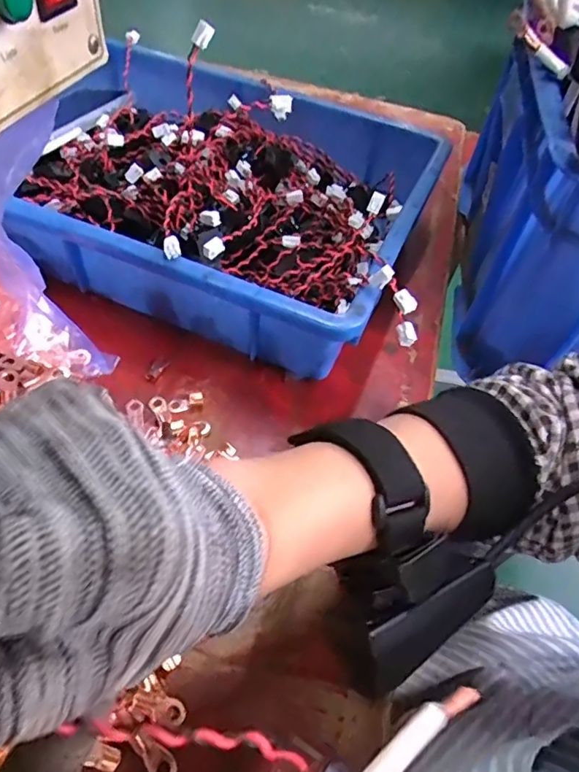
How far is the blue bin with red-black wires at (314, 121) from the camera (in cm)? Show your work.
Edges: (55, 124), (396, 262)
Actual size ≈ 32.8 cm
Apparent size = √((396 - 55)² + (262 - 124)²) = 368 px
Focal length ≈ 530 px
Distance from the camera = focal length · actual size / apparent size = 530 · 32.8 / 368 = 47.2 cm
